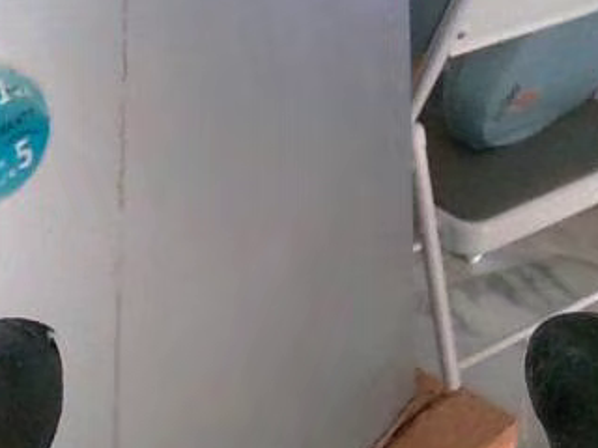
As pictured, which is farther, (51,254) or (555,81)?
(555,81)

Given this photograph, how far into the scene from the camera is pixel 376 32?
2.036 feet

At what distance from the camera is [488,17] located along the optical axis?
77.4cm

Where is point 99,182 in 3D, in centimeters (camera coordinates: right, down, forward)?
(-11.5, -2.4, 43.0)

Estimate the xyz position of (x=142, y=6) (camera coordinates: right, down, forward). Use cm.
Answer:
(-8.8, -12.1, 42.8)

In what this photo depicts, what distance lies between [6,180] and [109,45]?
94 millimetres

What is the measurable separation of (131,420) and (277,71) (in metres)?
0.258

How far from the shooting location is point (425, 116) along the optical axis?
0.989m

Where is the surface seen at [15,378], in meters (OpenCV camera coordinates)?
(-0.033, 0.018, 0.083)

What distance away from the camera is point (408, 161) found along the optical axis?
2.272ft

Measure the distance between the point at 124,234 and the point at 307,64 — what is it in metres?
0.192

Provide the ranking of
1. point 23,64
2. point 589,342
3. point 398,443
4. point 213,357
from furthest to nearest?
point 398,443
point 213,357
point 23,64
point 589,342

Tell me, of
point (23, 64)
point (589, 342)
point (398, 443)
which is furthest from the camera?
point (398, 443)

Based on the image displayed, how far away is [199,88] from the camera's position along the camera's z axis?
0.472 meters

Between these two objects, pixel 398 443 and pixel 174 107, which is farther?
pixel 398 443

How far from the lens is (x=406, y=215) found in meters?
0.727

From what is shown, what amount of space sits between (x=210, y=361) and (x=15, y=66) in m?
0.257

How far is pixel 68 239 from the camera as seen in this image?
1.381 ft

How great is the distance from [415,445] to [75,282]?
0.525 meters

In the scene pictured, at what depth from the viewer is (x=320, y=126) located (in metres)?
0.579

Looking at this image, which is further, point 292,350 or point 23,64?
point 292,350

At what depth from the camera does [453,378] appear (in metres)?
0.925

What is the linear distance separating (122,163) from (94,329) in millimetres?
102
